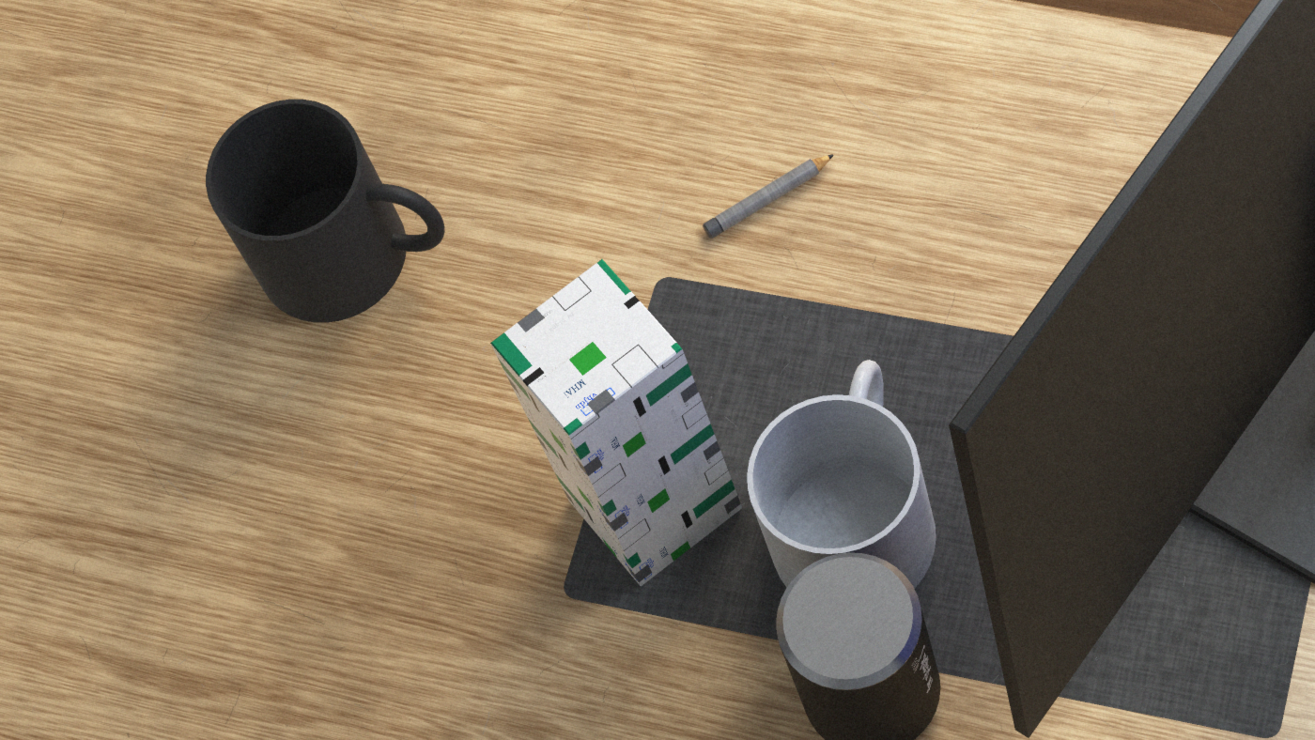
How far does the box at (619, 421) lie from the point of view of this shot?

1.59 meters.

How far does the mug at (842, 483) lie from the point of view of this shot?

1.75 meters.

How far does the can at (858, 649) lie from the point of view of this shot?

1.59 meters.

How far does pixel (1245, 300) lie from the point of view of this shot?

1.48 meters.

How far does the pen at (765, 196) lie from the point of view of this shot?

1.83 meters.

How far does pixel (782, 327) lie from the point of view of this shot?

1.80 meters.

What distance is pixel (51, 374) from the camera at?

1.87 meters.

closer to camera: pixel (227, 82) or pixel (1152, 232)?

Pixel (1152, 232).

